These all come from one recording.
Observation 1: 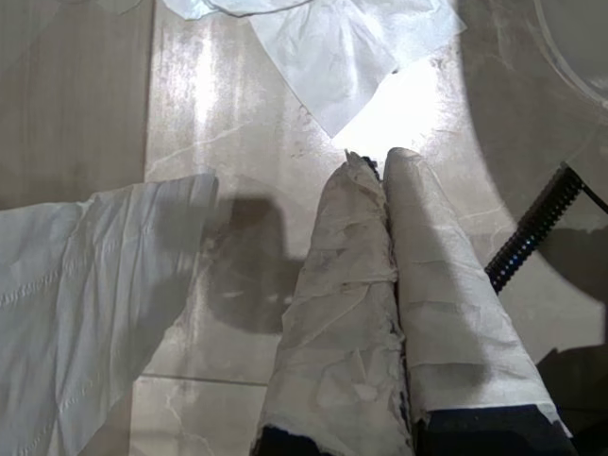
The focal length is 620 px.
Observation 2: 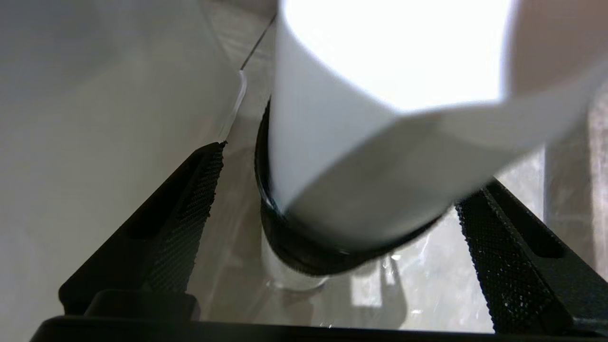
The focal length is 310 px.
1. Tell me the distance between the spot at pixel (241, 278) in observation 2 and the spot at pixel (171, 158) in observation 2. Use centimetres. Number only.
10.2
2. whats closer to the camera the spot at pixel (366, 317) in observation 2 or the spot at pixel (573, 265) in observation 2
spot at pixel (573, 265) in observation 2
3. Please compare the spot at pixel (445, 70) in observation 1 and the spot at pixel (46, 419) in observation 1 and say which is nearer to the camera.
spot at pixel (46, 419) in observation 1
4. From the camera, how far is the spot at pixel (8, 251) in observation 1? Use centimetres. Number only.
16.3
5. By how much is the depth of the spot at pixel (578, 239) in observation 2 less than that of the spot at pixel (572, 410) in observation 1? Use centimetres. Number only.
36.9
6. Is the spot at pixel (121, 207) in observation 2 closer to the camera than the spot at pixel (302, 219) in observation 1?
yes
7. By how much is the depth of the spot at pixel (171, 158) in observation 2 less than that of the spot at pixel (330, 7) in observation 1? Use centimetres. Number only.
35.3
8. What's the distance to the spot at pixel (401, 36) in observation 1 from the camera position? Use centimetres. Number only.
56.7
